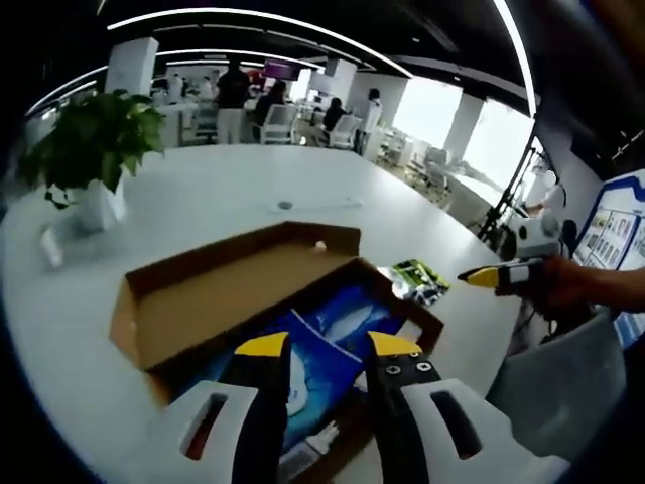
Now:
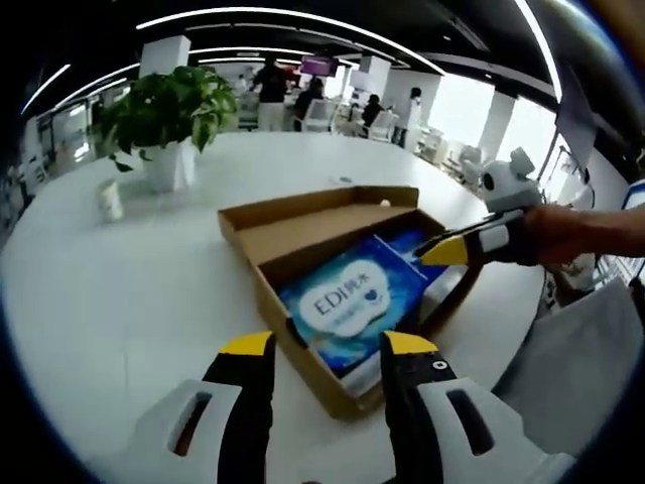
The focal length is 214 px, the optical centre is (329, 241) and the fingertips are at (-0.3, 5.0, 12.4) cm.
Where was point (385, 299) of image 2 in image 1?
[302, 394]
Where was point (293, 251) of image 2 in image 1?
[193, 346]
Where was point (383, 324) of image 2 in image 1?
[304, 419]
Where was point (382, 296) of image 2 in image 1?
[297, 392]
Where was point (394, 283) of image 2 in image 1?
[314, 373]
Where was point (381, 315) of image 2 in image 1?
[299, 411]
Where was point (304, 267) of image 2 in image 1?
[206, 356]
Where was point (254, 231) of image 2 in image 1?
[160, 298]
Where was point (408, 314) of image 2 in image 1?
[334, 406]
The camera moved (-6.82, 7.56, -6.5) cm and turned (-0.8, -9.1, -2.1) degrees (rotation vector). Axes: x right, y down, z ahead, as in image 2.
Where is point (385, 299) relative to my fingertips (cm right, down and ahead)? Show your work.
In image 1: (302, 394)
Lens distortion: too large to triangulate
Depth ≈ 23.2 cm
Right of the camera ≈ 6.3 cm
Down from the camera ≈ 6.7 cm
From the fingertips = (right, down, depth) - fingertips = (6.3, 6.7, 23.2) - (-0.3, 5.0, 12.4) = (6.6, 1.7, 10.8) cm
If I closed now, would that point be between the fingertips? no
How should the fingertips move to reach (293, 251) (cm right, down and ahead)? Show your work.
In image 1: (193, 346)
Lens distortion: too large to triangulate
Depth ≈ 21.3 cm
Right of the camera = (x - centre x) × depth / focal length = (293 - 329) × 21.3 / 214 = -3.6 cm
Down from the camera = (y - centre y) × depth / focal length = (251 - 241) × 21.3 / 214 = 1.0 cm
From the fingertips = (right, down, depth) - fingertips = (-3.6, 1.0, 21.3) - (-0.3, 5.0, 12.4) = (-3.3, -4.0, 8.9) cm
If I closed now, would that point be between the fingertips? no
